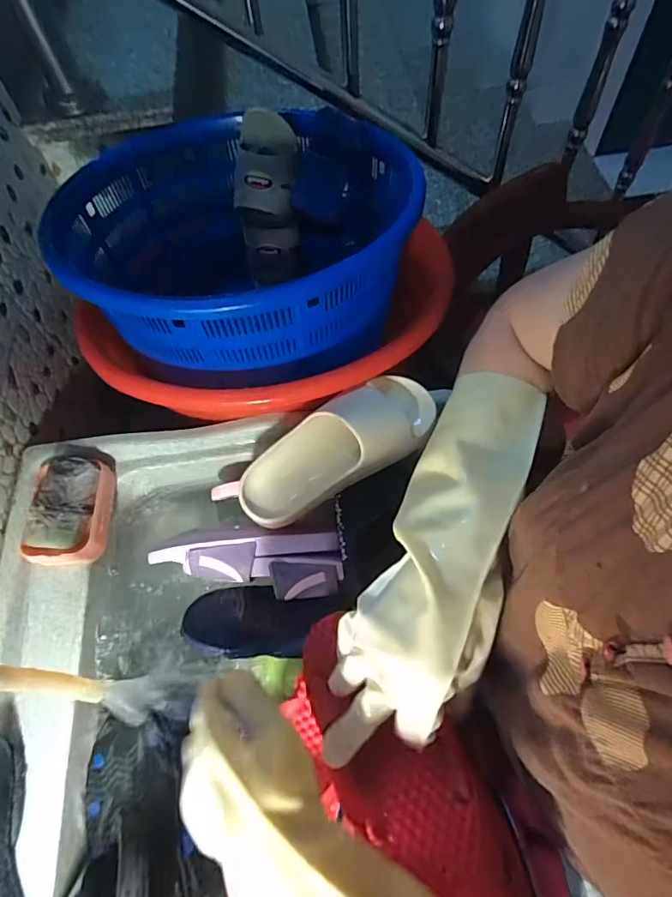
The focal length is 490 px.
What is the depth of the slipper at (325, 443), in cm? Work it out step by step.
Edge pixels: (240, 505), (430, 394)
Real size across the line of sight: about 26.6 cm
Size in pixels = sqrt((430 - 240)^2 + (505 - 394)^2) = 220 px
Depth = focal length * real size / size in pixels = 490 * 26.6 / 220 = 59.2 cm
